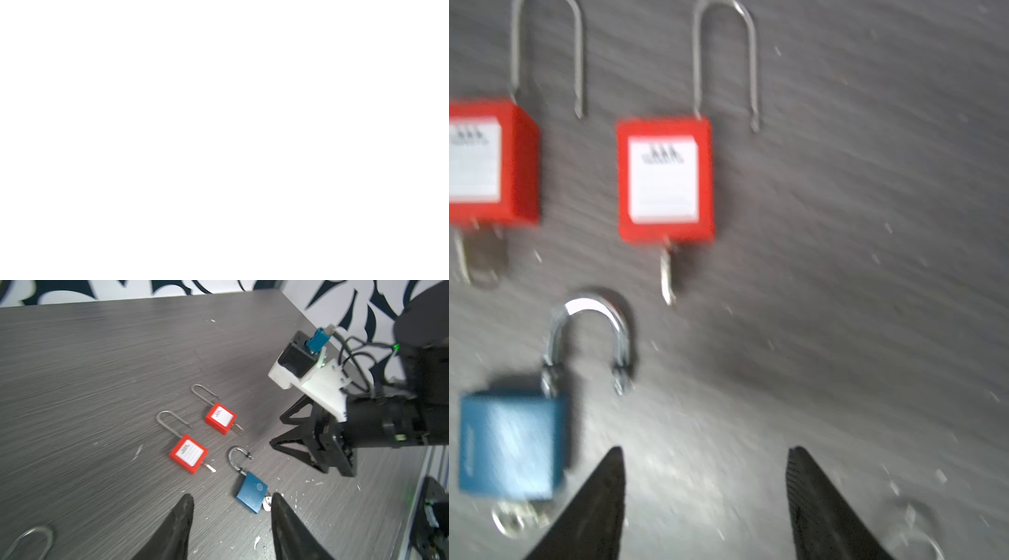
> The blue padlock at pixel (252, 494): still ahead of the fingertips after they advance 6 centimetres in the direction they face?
yes
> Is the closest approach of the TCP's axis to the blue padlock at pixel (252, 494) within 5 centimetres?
no
